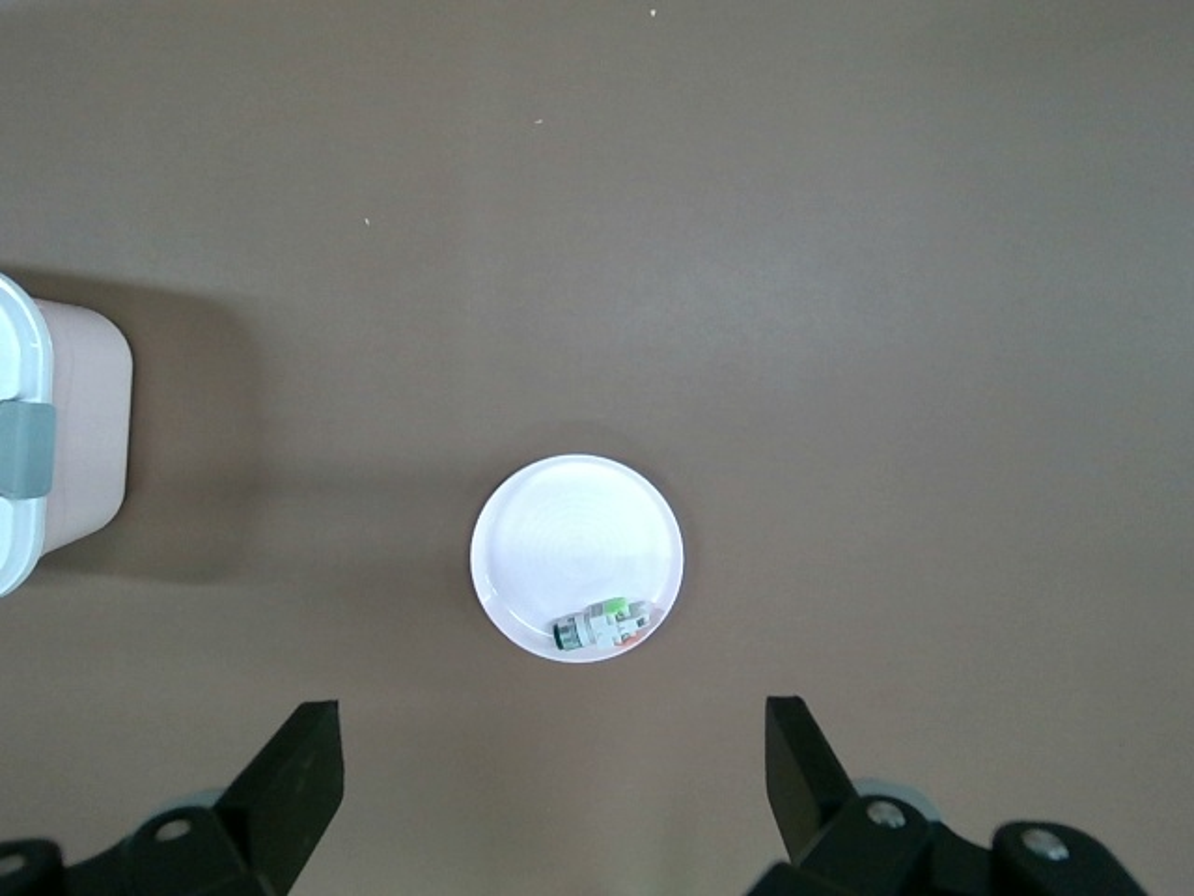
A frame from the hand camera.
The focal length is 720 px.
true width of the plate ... 18.4cm.
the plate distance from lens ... 63.8cm.
